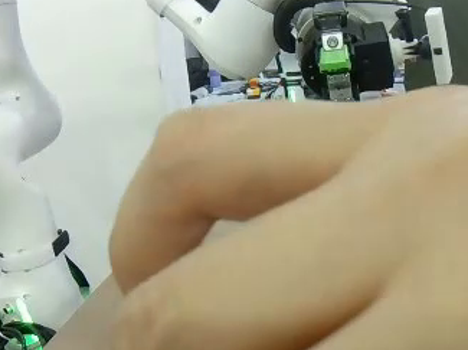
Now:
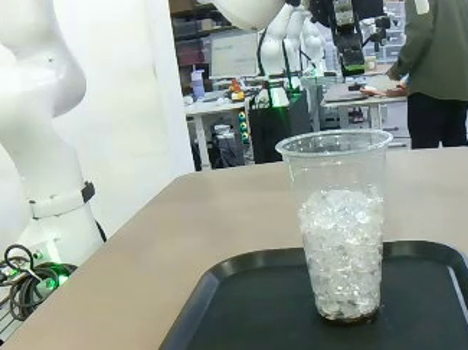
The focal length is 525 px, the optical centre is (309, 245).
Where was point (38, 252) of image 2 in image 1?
[7, 307]
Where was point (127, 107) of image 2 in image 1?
[129, 110]
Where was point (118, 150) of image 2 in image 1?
[119, 154]
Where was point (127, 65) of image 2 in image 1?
[130, 66]
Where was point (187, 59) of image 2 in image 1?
hidden
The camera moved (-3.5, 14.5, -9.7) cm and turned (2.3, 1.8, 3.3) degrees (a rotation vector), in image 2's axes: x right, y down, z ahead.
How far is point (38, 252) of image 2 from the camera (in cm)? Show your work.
In image 1: (7, 307)
Lens distortion: too large to triangulate
Depth: about 81.8 cm
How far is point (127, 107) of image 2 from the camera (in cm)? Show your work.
In image 1: (129, 110)
Lens distortion: too large to triangulate
Depth: about 183.0 cm
